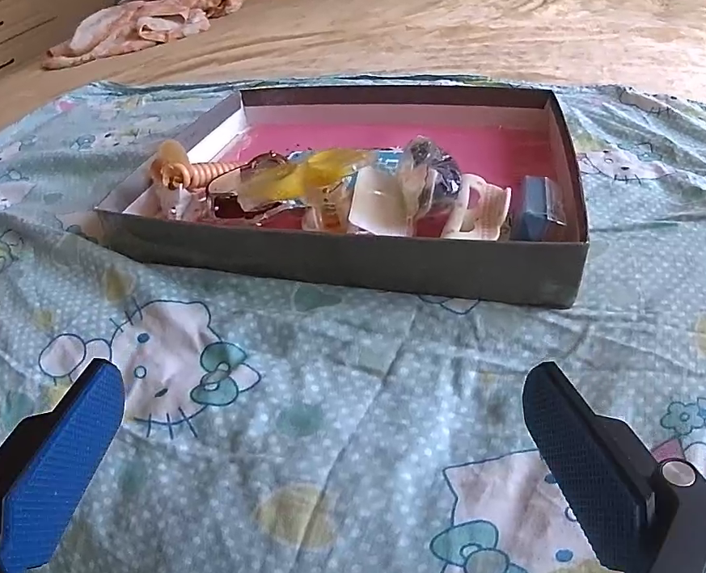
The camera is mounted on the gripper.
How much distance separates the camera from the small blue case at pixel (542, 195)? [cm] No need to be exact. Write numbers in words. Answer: Twenty-six centimetres
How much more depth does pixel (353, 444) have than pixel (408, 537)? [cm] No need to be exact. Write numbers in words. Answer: Three centimetres
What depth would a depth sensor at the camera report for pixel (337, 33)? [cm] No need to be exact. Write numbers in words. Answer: Seventy-five centimetres
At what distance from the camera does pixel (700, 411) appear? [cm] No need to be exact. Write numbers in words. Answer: Eighteen centimetres
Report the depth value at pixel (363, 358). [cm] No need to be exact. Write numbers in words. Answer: Twenty-four centimetres
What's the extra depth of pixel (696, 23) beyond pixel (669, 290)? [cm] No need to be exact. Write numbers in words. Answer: Forty-eight centimetres
